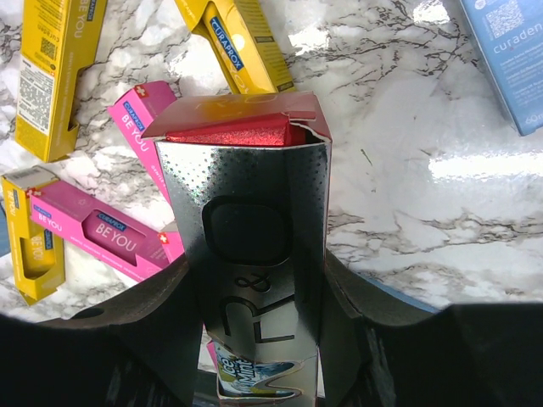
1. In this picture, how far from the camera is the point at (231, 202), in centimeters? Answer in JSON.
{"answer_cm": 9.1}
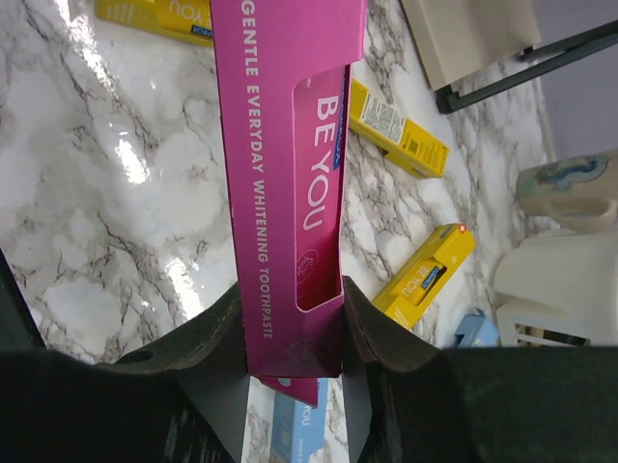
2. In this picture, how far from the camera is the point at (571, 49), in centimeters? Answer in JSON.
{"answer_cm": 42.9}
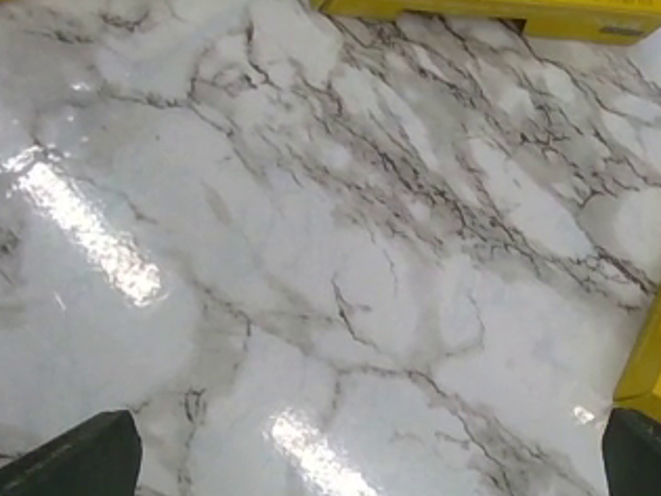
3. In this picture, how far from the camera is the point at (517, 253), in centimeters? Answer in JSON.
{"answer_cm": 36.1}
